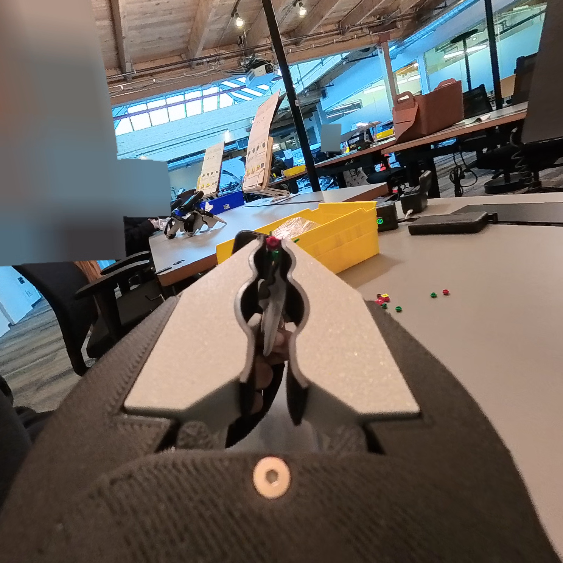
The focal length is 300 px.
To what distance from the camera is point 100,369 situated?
72 millimetres

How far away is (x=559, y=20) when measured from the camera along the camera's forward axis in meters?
0.376

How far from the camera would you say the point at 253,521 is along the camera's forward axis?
1.84 inches

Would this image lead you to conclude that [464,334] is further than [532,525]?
Yes

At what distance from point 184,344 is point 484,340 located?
1.062 feet

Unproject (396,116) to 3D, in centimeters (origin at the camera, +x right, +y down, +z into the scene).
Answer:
(85.3, -123.9, 224.4)

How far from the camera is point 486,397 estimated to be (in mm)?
252

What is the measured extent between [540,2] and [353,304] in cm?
781.9

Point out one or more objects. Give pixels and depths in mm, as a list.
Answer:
- black box [448, 222]: 579 mm
- yellow bin [323, 238]: 535 mm

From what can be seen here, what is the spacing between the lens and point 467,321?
343 mm

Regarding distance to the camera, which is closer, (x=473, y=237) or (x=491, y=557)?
(x=491, y=557)

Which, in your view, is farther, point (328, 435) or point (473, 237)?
point (473, 237)

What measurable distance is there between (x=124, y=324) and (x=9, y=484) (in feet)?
2.872

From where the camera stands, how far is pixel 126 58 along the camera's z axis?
4438 mm

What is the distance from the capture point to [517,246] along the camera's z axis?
0.459m

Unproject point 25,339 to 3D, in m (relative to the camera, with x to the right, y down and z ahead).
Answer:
(-2.987, 0.659, 3.495)

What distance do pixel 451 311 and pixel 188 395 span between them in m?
0.372

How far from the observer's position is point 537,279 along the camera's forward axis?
14.65 inches
